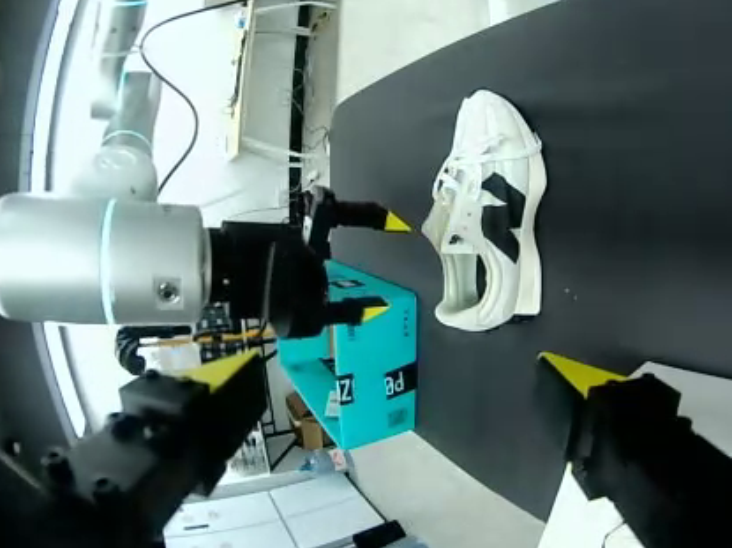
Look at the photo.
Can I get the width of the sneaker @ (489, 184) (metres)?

0.120

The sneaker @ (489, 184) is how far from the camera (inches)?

15.8

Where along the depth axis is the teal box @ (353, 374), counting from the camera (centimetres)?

57.8

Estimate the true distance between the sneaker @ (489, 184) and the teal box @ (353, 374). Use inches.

15.0

